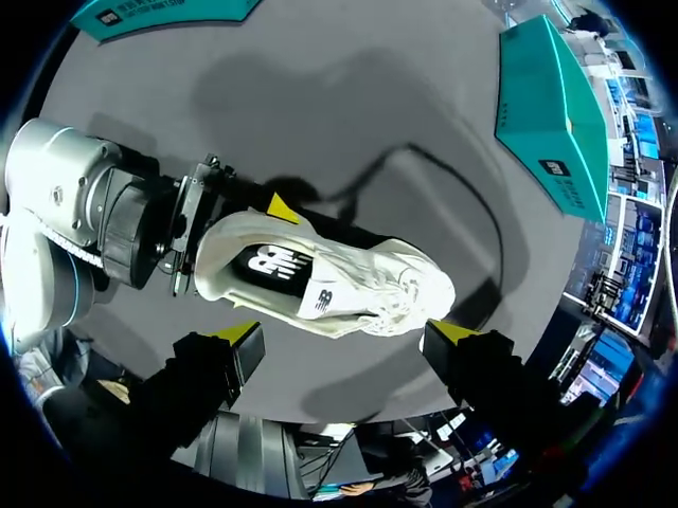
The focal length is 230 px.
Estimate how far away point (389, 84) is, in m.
0.225
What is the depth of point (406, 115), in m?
0.240
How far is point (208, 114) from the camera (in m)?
0.191
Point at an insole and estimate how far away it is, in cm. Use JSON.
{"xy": [271, 267], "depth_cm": 21.0}
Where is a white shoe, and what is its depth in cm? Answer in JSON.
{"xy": [382, 290], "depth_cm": 18.6}
